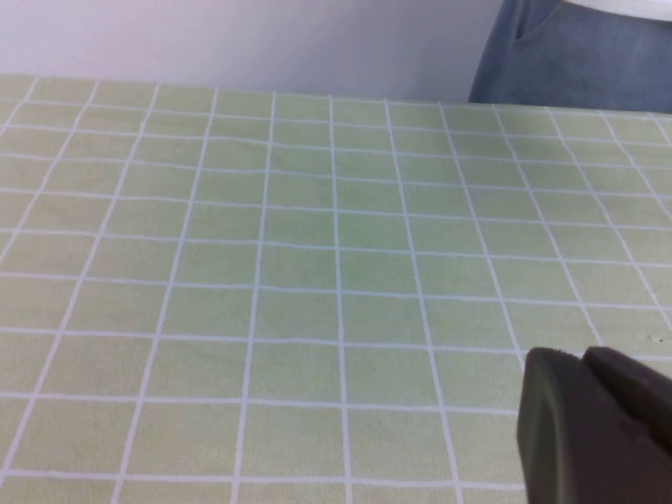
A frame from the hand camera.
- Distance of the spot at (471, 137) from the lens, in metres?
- It's roughly 0.62 metres from the lens.
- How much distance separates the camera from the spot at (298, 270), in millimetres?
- Roughly 456 millimetres from the viewpoint.
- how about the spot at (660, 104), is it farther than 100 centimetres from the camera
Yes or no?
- No
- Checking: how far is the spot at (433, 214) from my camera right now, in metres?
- The depth is 0.52 metres.
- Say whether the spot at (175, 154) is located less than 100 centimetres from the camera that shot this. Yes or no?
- Yes
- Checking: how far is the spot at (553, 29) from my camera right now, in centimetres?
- 68 centimetres or so.
